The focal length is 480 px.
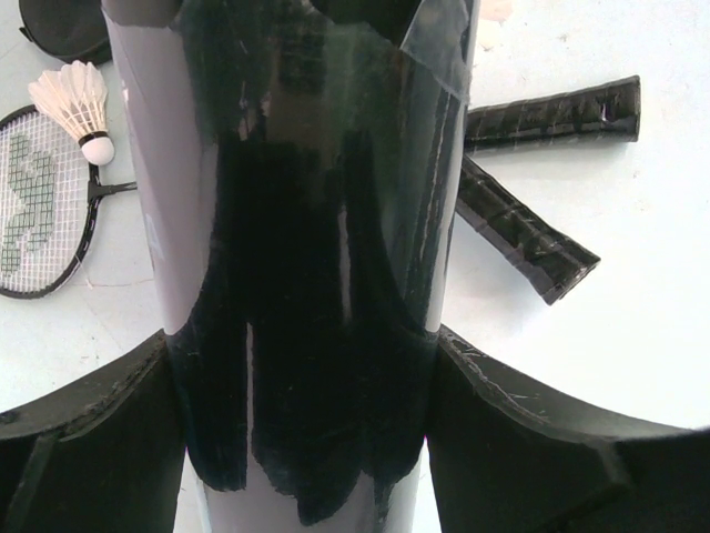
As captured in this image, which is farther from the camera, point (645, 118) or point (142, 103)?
point (645, 118)

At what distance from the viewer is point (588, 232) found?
0.876 feet

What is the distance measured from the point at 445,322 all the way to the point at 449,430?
0.188m

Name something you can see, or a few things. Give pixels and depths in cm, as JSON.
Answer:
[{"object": "long black tube", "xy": [306, 167], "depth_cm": 6.9}]

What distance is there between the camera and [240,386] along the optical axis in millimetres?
90

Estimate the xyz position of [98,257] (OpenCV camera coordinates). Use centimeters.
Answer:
(-23.8, -0.9, 42.0)

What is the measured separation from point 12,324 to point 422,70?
21.70 inches

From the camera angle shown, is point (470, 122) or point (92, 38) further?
point (92, 38)

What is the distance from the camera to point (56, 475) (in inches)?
2.35

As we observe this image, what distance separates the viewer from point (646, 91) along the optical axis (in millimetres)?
261

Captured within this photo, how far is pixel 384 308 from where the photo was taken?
3.38 inches

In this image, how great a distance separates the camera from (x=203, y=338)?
8.8cm

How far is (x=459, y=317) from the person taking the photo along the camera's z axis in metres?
0.291

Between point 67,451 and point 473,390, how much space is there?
0.231ft

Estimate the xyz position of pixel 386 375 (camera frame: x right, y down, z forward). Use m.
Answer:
(0.006, 0.021, 0.094)

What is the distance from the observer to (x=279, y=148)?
0.067 metres

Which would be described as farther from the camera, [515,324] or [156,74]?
[515,324]

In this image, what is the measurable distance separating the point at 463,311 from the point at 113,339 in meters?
0.305
